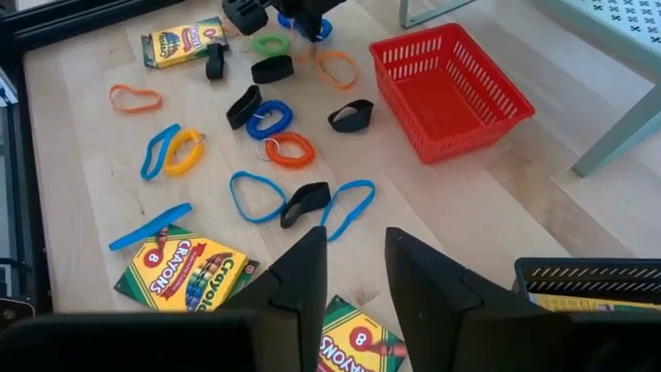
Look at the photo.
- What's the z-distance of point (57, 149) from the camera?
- 38.9 centimetres
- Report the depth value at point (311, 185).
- 32.7 centimetres
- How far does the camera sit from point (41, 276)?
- 31.1 centimetres
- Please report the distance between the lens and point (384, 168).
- 35.6 centimetres
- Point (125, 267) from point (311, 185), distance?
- 19.0 centimetres
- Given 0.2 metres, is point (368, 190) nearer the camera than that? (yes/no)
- no
